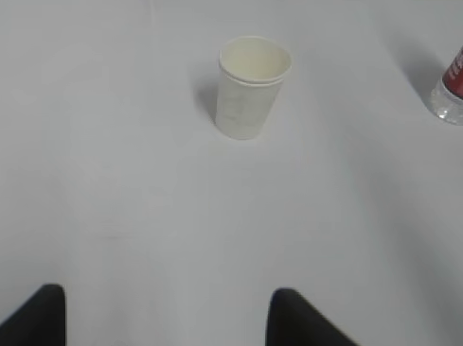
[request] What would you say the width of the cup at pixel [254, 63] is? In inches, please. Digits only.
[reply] 2.2
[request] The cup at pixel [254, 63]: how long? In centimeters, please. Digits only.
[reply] 10.0
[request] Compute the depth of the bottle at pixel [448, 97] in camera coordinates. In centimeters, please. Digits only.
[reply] 51.1
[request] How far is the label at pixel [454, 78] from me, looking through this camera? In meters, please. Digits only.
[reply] 0.500
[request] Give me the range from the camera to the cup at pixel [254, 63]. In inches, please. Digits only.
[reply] 18.9
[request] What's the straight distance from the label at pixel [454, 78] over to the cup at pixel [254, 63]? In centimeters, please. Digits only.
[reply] 21.7
